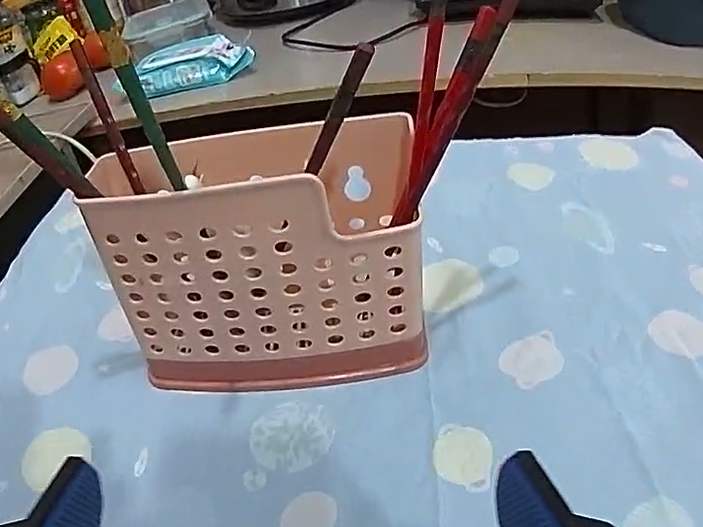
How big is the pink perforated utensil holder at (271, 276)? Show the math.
Actual size: about 17.8 cm
Edges: (111, 278), (420, 241)
Size in the image = sqrt((420 - 111)^2 + (278 - 241)^2) = 311 px
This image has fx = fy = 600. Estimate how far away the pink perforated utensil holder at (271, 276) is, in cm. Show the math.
Distance from the camera = focal length * actual size / size in the image = 600 * 17.8 / 311 = 34.3 cm
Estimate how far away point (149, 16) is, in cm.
92.8
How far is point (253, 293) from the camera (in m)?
0.339
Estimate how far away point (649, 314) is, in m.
0.362
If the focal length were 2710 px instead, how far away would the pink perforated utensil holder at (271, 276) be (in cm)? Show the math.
Distance from the camera = focal length * actual size / size in the image = 2710 * 17.8 / 311 = 155.1 cm
